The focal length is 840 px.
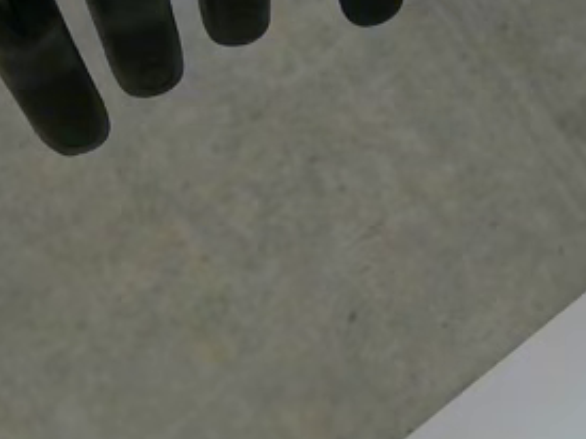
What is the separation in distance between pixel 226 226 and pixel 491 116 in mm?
218

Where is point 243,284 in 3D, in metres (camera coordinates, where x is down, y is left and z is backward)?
(0.050, 0.035, -0.635)

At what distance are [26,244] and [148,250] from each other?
8.5 centimetres

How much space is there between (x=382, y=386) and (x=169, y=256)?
0.615ft

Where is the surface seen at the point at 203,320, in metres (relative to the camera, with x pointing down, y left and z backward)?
(0.076, 0.065, -0.632)

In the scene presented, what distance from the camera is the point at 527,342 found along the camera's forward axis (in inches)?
24.90

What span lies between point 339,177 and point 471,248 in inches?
4.53

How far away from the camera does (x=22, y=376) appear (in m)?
0.627

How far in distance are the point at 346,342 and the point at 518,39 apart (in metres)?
0.268

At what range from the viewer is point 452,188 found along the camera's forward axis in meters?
0.643

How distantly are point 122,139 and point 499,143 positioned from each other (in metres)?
0.281

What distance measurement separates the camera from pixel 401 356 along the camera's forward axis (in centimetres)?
63.6

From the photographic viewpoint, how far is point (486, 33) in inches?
25.57

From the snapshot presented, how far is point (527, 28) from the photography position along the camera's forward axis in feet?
2.136

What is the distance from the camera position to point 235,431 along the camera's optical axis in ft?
2.063

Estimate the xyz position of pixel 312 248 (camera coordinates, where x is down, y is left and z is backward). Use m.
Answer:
(0.023, -0.016, -0.637)

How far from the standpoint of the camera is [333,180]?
640mm

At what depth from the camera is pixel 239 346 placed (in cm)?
63.2
